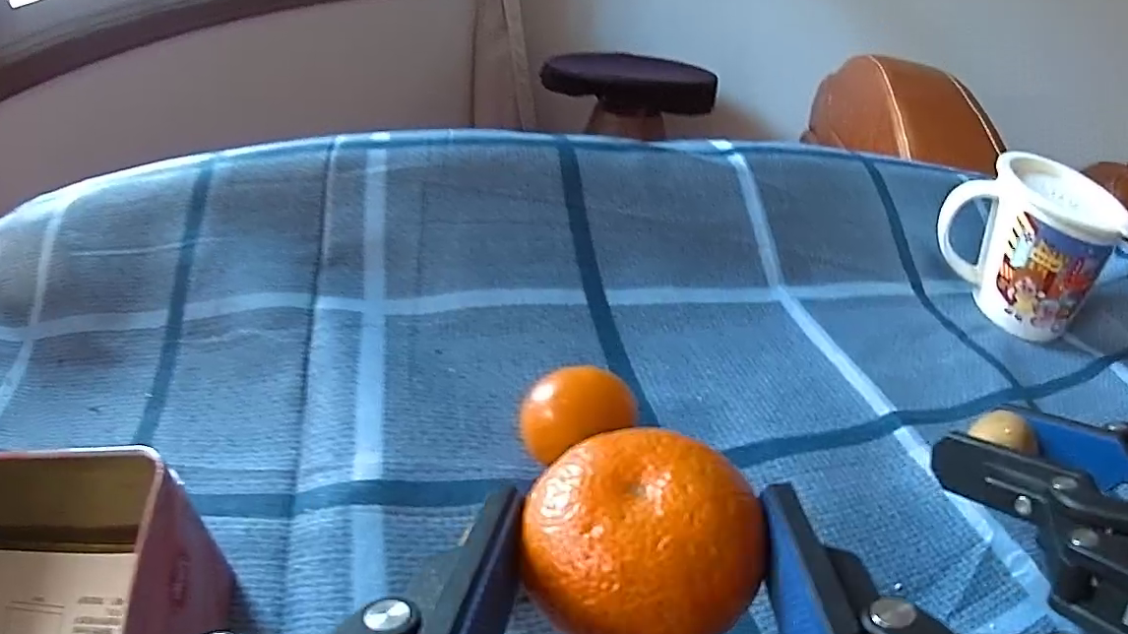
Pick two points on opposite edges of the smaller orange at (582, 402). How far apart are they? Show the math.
Physical size ≈ 4.0 cm
Edges: (518, 432), (625, 383)
Size in the image = √((625 − 518)² + (432 − 383)²) = 118 px
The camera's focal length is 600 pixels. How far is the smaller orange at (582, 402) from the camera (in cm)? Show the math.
Distance from the camera = focal length × physical size / size in the image = 600 × 4.0 / 118 = 20.3 cm
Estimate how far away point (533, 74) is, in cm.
227.1
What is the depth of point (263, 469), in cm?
18.0
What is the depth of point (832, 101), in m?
1.61
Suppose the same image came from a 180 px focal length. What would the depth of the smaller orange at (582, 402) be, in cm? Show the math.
Distance from the camera = focal length × physical size / size in the image = 180 × 4.0 / 118 = 6.1 cm
